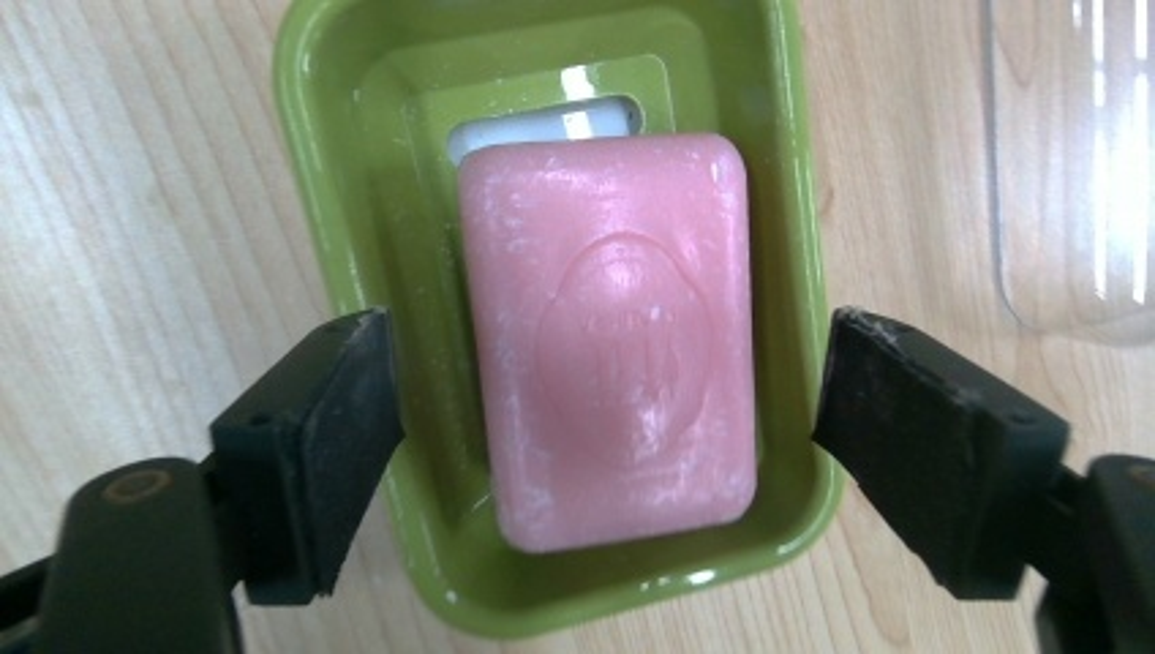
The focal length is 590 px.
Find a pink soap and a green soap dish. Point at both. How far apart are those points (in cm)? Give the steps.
Pink soap: pixel (603, 219), depth ≈ 9.5 cm
Green soap dish: pixel (399, 69), depth ≈ 11.2 cm
Offset across the image ≈ 4.9 cm
Depth offset = 11.2 - 9.5 = 1.7 cm
Straight-line distance = √(offset across the image² + depth offset²) = √(4.9² + 1.7²) = 5.2 cm
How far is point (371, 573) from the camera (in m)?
0.146
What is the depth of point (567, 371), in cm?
8.8
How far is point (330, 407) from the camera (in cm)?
6.8
